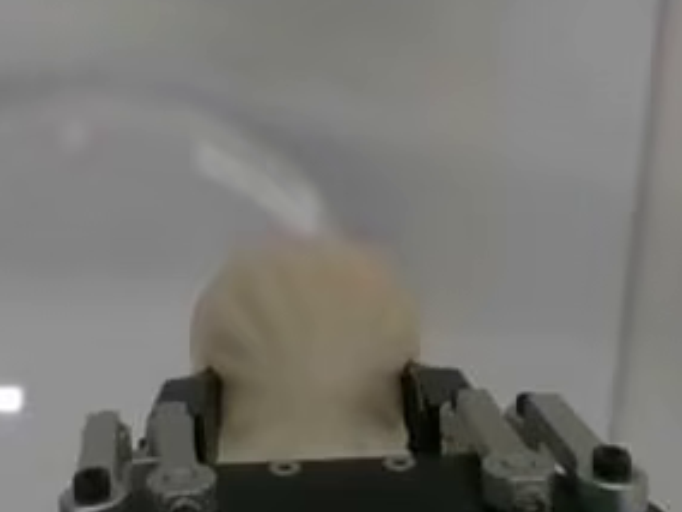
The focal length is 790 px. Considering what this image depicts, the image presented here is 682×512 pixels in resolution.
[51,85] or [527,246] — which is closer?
[51,85]

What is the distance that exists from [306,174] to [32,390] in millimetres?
197

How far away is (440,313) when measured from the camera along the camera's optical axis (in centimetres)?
49.9

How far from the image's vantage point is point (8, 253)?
0.41 meters

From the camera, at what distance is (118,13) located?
1.429 ft

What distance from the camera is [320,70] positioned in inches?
18.66

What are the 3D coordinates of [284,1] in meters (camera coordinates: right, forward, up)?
(-0.035, 0.467, 0.153)

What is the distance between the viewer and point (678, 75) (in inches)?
21.41

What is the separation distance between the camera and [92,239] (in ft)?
1.41

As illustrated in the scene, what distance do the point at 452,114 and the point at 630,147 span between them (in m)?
0.13

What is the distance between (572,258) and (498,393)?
0.10 meters

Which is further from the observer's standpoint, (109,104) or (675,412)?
(675,412)

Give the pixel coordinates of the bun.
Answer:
(306,328)

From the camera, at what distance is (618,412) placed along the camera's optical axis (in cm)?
53.3

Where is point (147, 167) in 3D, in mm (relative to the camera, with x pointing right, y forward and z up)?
(-109, 436, 50)

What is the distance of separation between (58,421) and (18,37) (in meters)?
0.21

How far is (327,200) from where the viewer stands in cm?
47.5
